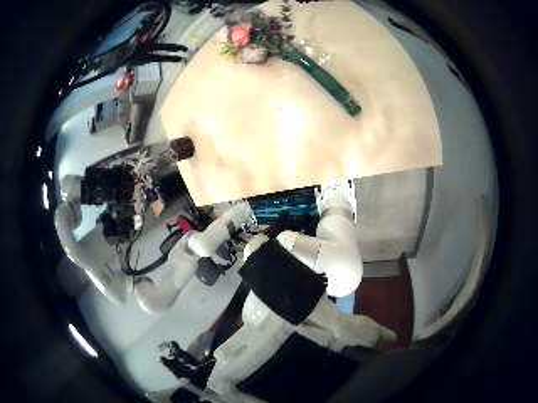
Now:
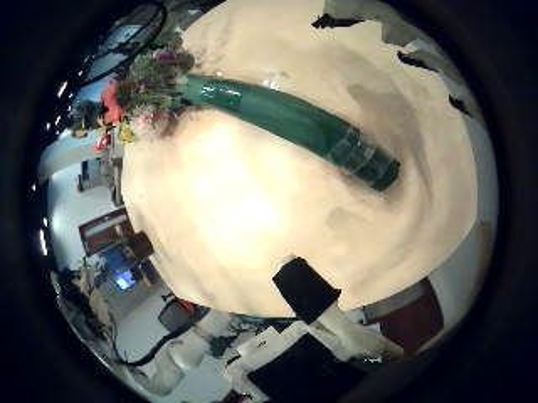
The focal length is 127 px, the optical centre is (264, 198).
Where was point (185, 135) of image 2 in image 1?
[274, 66]
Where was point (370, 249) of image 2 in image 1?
[355, 131]
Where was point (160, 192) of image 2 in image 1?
[236, 95]
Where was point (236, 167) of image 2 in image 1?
[302, 85]
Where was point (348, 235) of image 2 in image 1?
[345, 121]
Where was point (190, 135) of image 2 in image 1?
[278, 67]
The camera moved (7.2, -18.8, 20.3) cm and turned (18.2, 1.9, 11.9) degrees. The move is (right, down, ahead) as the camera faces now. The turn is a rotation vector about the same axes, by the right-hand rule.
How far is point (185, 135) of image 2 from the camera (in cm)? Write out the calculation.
Same point in image 1: (274, 66)
Lens distortion: too large to triangulate
Estimated depth ≈ 17.0 cm
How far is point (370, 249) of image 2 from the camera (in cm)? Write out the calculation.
Same point in image 1: (355, 131)
Lens distortion: too large to triangulate
Estimated depth ≈ 11.4 cm
